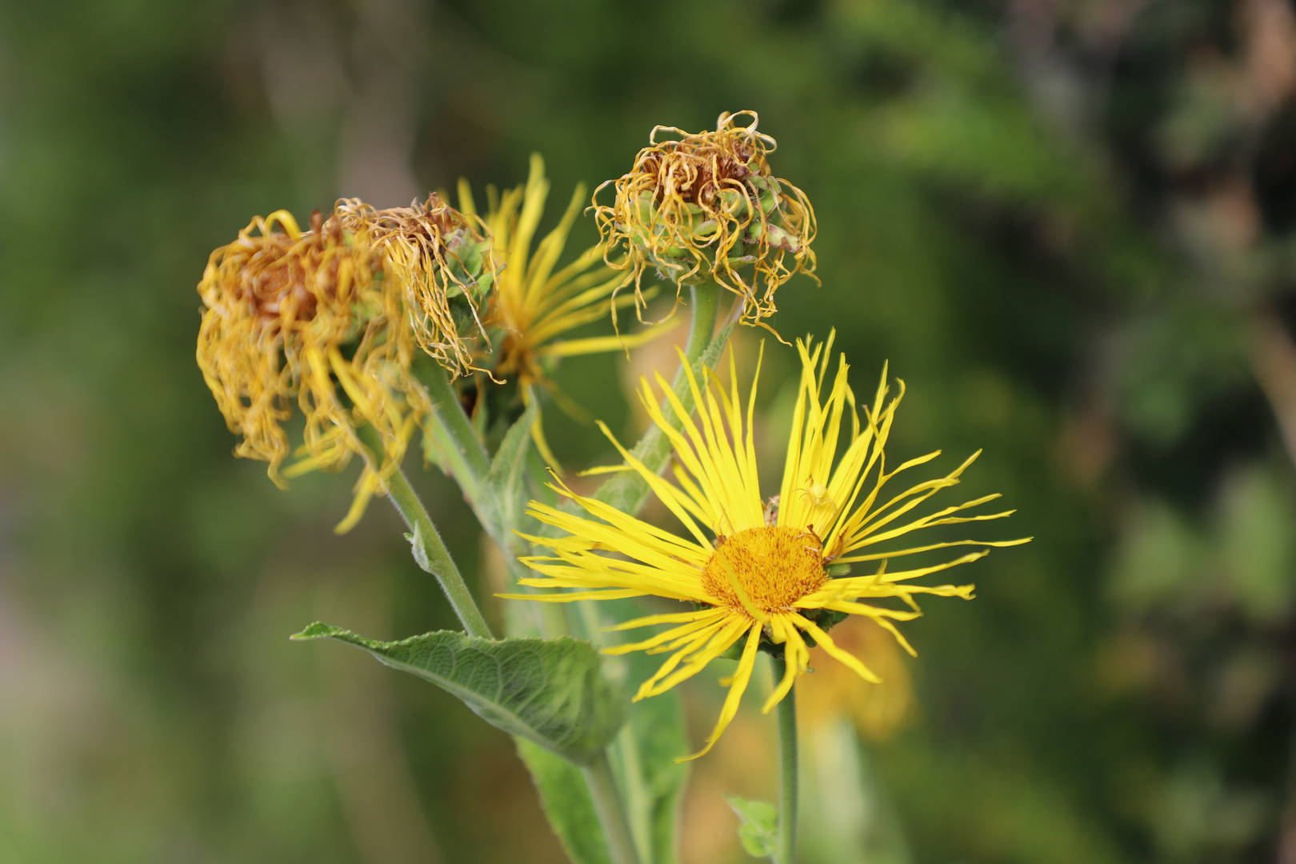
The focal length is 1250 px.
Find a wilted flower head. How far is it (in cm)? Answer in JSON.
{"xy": [309, 345], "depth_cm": 16.9}
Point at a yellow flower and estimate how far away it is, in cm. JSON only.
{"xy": [760, 535], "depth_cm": 18.5}
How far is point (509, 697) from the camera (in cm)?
17.6
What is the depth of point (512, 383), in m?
0.223
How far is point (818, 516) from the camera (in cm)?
18.5
